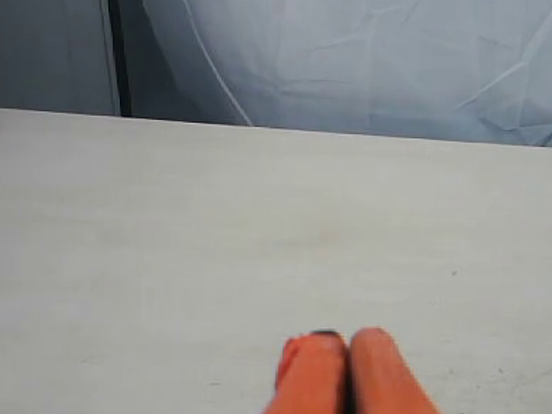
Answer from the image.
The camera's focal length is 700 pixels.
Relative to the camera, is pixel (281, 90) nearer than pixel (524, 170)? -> no
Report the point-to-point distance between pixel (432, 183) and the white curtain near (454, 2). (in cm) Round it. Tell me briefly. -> As the crow flies, pixel (432, 183) to the white curtain near (454, 2) is 19 cm.
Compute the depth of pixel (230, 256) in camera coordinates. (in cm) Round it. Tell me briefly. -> Pixel (230, 256) sits 49 cm from the camera.
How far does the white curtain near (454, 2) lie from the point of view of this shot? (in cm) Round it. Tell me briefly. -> The white curtain near (454, 2) sits 65 cm from the camera.
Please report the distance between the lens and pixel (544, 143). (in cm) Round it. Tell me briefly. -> The camera sees pixel (544, 143) at a depth of 70 cm.
